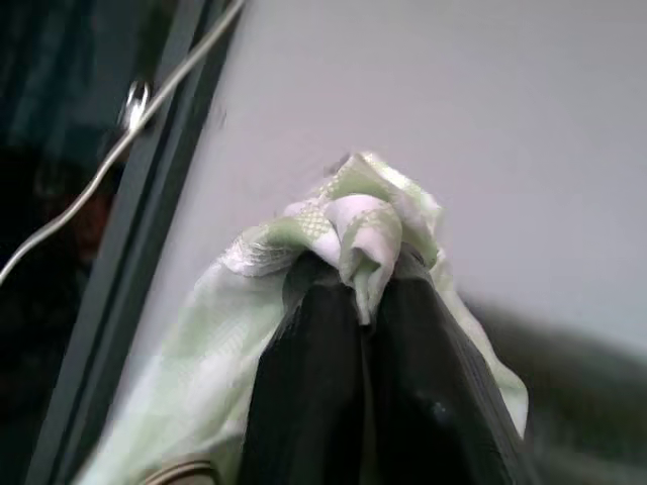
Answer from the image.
Q: At what distance from the camera does the spot at pixel [159, 169] appear?
A: Depth: 697 millimetres.
Q: Calculate the distance from the spot at pixel [212, 113] to the spot at pixel [100, 389].
A: That's roughly 514 millimetres.
Q: What distance separates the spot at pixel [212, 113] from the camera?
A: Estimated at 707 millimetres.
Q: What's the camera depth reading for the spot at pixel [189, 350]?
A: Estimated at 104 millimetres.
